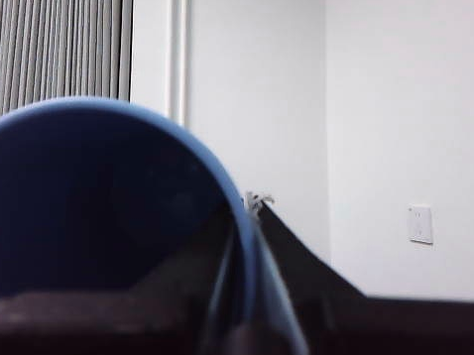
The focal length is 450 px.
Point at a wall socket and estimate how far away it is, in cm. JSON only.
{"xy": [420, 224], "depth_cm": 123.3}
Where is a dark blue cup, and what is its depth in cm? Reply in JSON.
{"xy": [72, 214], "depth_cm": 16.4}
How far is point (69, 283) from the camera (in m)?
0.16
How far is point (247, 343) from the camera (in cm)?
8.8
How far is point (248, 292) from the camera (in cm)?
10.3
